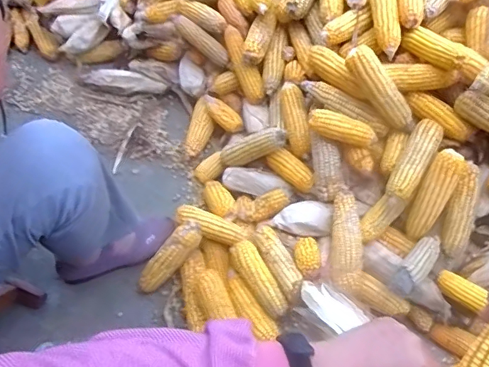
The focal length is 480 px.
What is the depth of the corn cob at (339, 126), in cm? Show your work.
Endpoints: (308, 118), (378, 139)
Physical size ≈ 13.2 cm
Apparent size = √((378 − 308)² + (139 − 118)²) = 73 px
Depth = focal length × physical size ÷ apparent size = 480 × 13.2 ÷ 73 = 86.8 cm
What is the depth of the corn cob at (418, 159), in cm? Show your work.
Endpoints: (433, 120), (395, 195)
Physical size ≈ 14.8 cm
Apparent size = √((433 − 395)² + (195 − 120)²) = 84 px
Depth = focal length × physical size ÷ apparent size = 480 × 14.8 ÷ 84 = 84.6 cm
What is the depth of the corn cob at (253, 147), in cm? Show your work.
Endpoints: (221, 161), (285, 133)
Physical size ≈ 14.1 cm
Apparent size = √((285 − 221)² + (161 − 133)²) = 70 px
Depth = focal length × physical size ÷ apparent size = 480 × 14.1 ÷ 70 = 96.7 cm
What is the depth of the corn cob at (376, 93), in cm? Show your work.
Endpoints: (352, 47), (409, 132)
Physical size ≈ 18.1 cm
Apparent size = √((409 − 352)² + (132 − 47)²) = 102 px
Depth = focal length × physical size ÷ apparent size = 480 × 18.1 ÷ 102 = 85.2 cm
